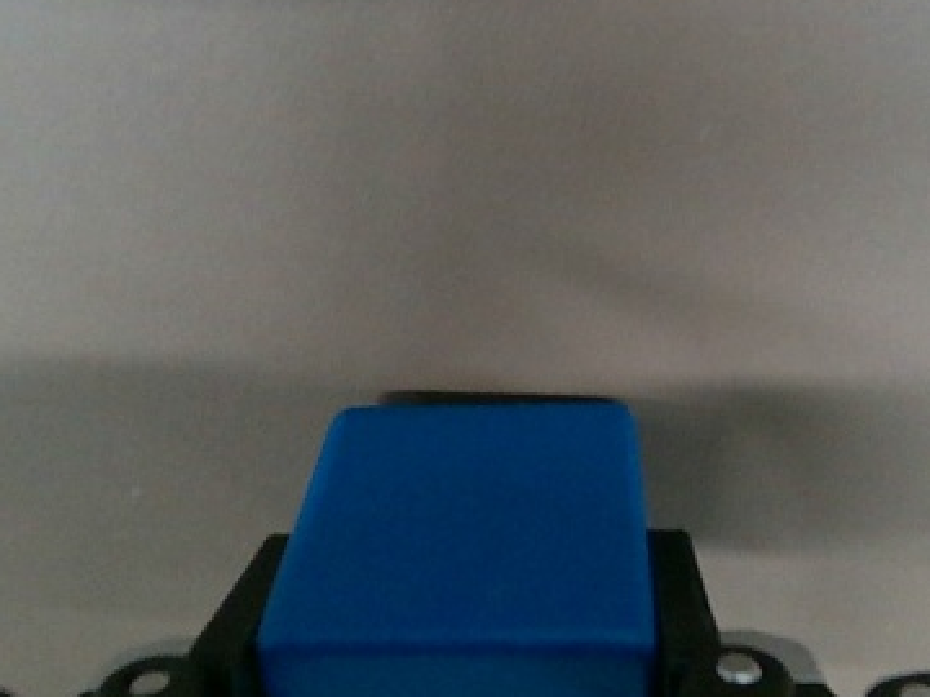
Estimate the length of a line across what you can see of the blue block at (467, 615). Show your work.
True span ≈ 4.7 cm
Endpoints: (267, 615), (652, 615)
Apparent span = 652 − 267 = 385 px
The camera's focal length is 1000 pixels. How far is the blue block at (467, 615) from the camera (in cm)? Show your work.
Depth = focal length × true span / apparent span = 1000 × 4.7 / 385 = 12.2 cm
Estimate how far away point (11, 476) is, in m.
0.188
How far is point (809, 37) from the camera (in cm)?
13.5
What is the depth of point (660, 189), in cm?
14.7
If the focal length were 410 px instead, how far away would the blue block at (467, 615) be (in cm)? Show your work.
Depth = focal length × true span / apparent span = 410 × 4.7 / 385 = 5.0 cm
